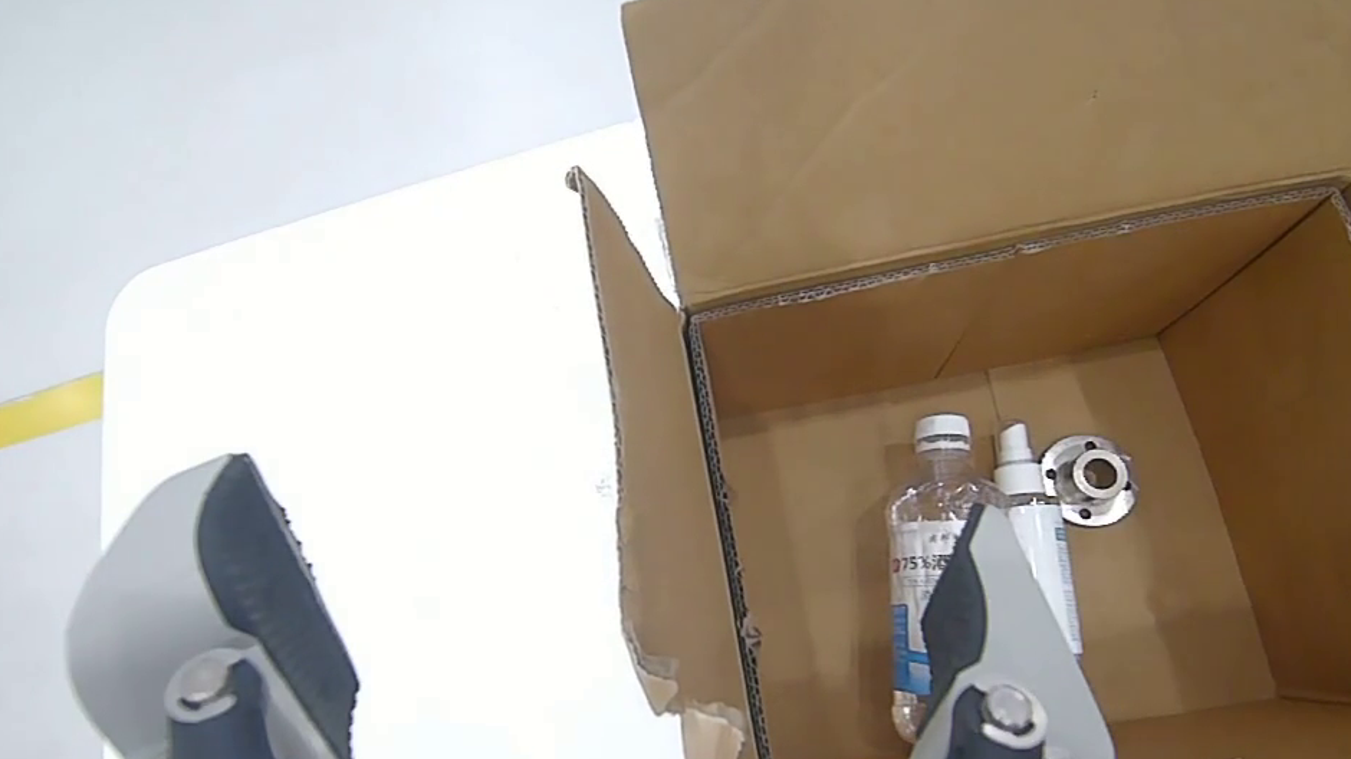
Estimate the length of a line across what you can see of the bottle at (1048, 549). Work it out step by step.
True size ≈ 12.6 cm
Edges: (1003, 429), (1081, 637)
Apparent size = √((1081 - 1003)² + (637 - 429)²) = 222 px
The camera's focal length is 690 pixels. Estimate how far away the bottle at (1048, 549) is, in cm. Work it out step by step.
Depth = focal length · true size / apparent size = 690 · 12.6 / 222 = 39.2 cm
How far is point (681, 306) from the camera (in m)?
0.316
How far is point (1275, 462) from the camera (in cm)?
34.9
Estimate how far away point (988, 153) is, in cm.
27.5
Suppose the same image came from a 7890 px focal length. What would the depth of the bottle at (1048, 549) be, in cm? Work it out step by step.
Depth = focal length · true size / apparent size = 7890 · 12.6 / 222 = 447.8 cm
